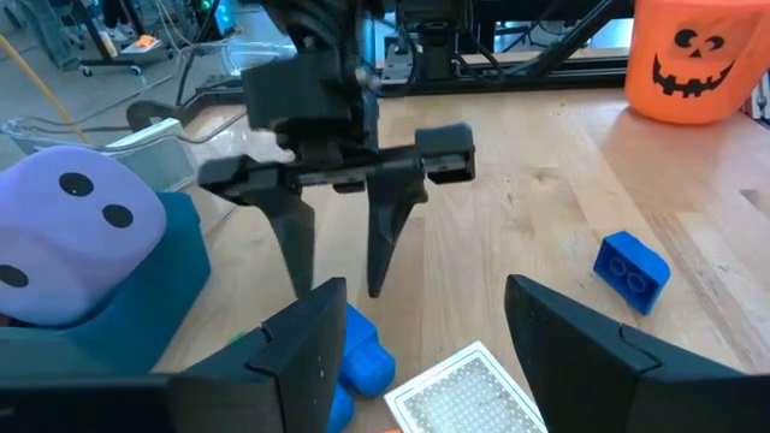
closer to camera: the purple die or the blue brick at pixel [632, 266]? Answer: The purple die.
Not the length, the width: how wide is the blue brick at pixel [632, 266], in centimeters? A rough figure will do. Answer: 5 centimeters.
